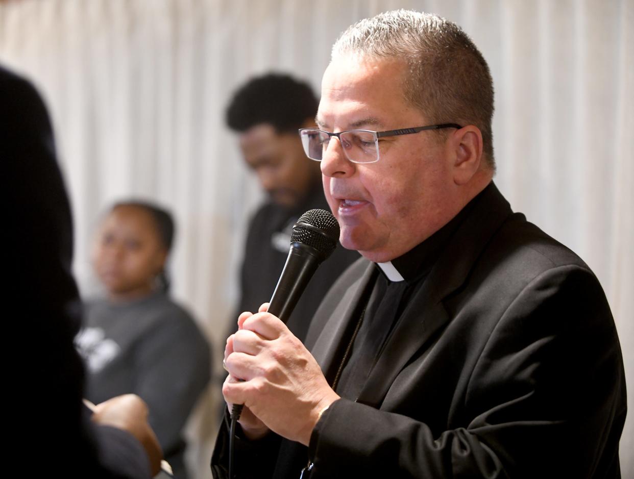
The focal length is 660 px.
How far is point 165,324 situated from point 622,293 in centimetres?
185

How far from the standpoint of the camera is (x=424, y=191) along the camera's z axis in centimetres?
123

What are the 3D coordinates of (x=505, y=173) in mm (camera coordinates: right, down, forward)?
(656, -231, 2299)

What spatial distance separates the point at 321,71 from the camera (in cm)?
296

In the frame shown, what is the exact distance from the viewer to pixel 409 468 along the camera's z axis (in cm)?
97

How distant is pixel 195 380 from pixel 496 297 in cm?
207

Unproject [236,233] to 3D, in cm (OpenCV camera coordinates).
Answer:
(-42, -3, 343)

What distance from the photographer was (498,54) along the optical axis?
2344 mm

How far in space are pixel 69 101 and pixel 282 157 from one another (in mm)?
1840

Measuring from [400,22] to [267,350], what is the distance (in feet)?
2.13

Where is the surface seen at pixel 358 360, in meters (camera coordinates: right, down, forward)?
(0.08, 0.23, 1.27)

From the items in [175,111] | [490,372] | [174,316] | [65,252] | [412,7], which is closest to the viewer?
[65,252]

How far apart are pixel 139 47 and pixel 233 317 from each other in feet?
5.37

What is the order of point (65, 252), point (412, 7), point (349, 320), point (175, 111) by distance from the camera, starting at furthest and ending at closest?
point (175, 111), point (412, 7), point (349, 320), point (65, 252)

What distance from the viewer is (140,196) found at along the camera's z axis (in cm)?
363

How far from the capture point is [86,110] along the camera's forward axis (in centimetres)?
384

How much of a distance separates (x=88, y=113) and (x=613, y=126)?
2882 mm

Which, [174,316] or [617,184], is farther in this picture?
[174,316]

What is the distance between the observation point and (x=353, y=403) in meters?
1.04

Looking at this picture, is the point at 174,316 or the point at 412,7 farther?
the point at 174,316

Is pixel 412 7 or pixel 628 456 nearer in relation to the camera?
pixel 628 456

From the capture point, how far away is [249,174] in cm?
332

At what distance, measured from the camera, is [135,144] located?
3688 mm
